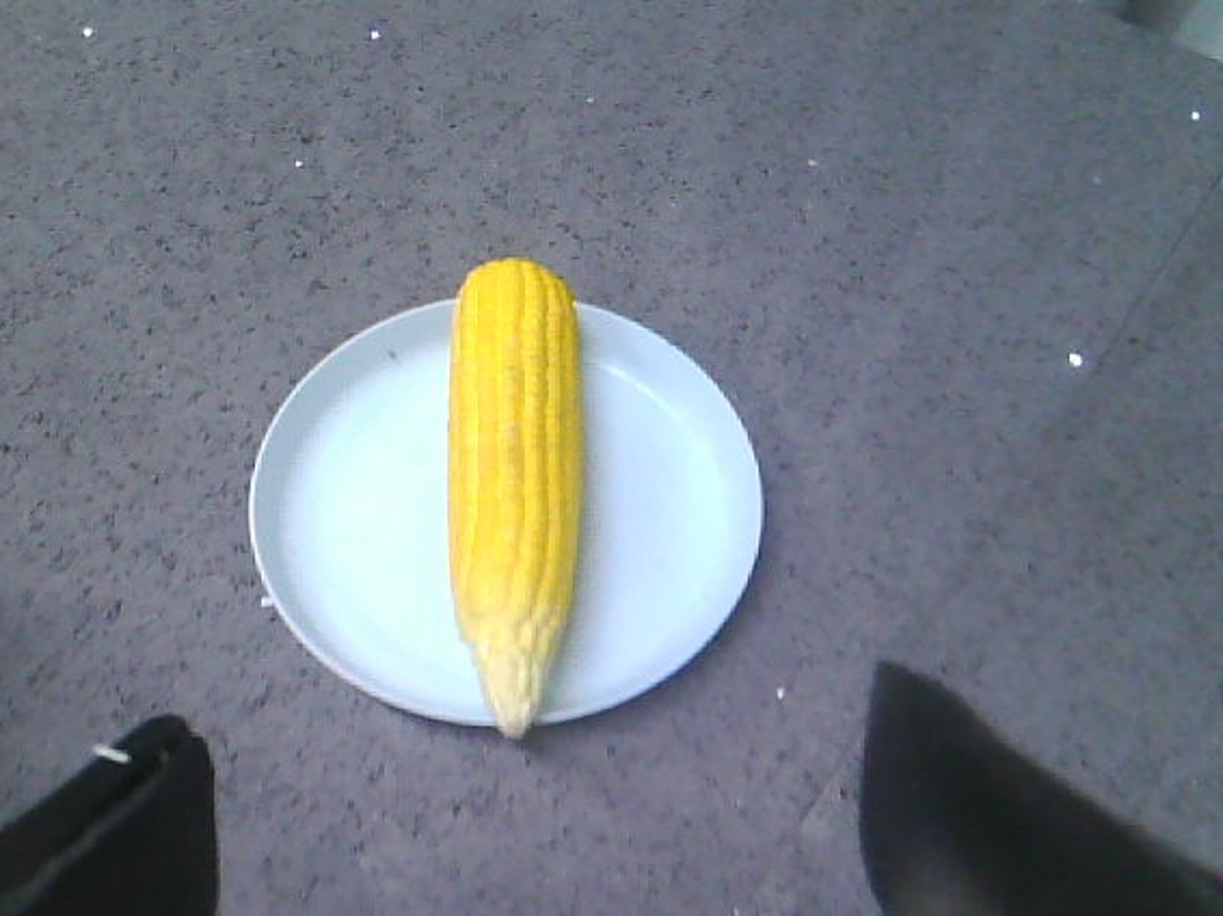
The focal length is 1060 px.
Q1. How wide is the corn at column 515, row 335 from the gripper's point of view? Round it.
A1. 4 centimeters

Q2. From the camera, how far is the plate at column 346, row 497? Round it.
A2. 40 centimeters

